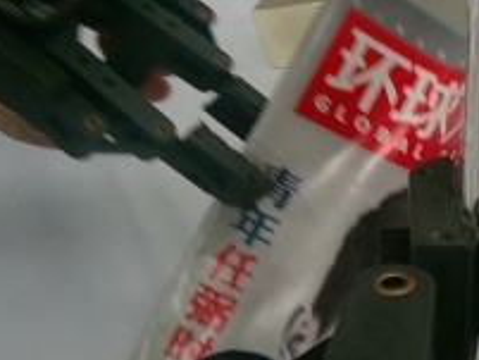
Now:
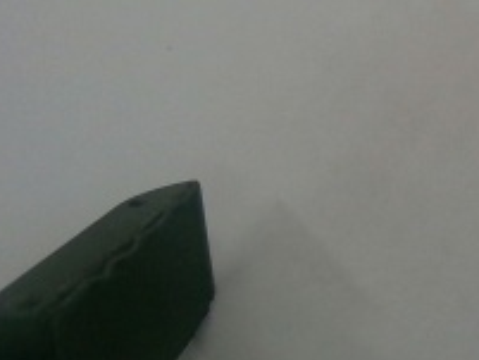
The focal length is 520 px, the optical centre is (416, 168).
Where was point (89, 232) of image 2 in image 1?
on the gripper
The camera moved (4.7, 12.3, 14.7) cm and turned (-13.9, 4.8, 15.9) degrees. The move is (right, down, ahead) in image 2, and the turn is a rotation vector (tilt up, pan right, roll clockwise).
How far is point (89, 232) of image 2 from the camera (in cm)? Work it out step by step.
In image 1: it moves with the camera, so can't triangulate
Depth by eye ≈ 6.9 cm
